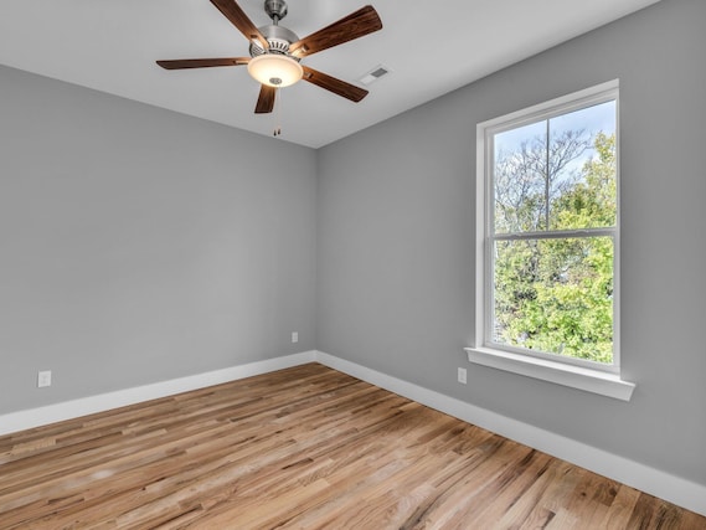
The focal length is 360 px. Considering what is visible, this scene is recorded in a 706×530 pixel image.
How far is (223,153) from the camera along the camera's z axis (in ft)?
12.1

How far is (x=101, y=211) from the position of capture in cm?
295

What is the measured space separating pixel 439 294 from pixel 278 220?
2059mm

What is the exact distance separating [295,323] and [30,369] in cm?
243

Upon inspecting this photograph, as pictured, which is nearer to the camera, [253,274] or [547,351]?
[547,351]

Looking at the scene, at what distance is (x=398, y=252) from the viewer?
11.5ft

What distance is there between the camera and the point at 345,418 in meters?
2.92

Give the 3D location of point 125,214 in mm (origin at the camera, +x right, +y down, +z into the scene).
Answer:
(-2007, -450, 3081)

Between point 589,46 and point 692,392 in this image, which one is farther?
point 589,46

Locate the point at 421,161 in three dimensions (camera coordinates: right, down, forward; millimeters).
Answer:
(611, -933, 3278)

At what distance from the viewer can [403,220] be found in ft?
11.3

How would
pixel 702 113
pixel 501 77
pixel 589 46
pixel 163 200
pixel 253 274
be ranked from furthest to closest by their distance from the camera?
pixel 253 274 → pixel 163 200 → pixel 501 77 → pixel 589 46 → pixel 702 113

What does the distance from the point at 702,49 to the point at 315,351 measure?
405 centimetres

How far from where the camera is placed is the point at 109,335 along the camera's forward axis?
2988mm

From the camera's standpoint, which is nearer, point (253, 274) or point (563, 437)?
point (563, 437)

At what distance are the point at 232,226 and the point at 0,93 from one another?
78.3 inches

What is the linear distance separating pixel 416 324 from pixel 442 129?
5.66 feet

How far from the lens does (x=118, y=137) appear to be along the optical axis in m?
3.05

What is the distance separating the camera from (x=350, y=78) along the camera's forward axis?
2.78 m

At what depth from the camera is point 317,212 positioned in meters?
4.50

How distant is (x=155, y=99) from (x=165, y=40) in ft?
3.33

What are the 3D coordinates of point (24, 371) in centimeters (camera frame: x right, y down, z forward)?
(-249, 81, 261)

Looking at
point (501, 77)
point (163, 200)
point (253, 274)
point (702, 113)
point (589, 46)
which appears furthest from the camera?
point (253, 274)
